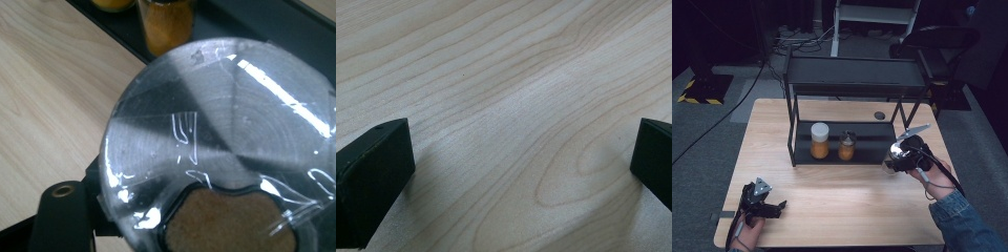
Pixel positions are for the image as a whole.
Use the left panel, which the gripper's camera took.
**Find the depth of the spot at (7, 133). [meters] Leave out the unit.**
0.290

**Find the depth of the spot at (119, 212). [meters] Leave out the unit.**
0.066

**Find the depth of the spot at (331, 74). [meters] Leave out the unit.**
0.279

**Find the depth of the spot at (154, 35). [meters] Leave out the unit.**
0.260

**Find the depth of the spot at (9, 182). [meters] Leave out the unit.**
0.273

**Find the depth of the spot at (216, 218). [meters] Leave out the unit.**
0.061

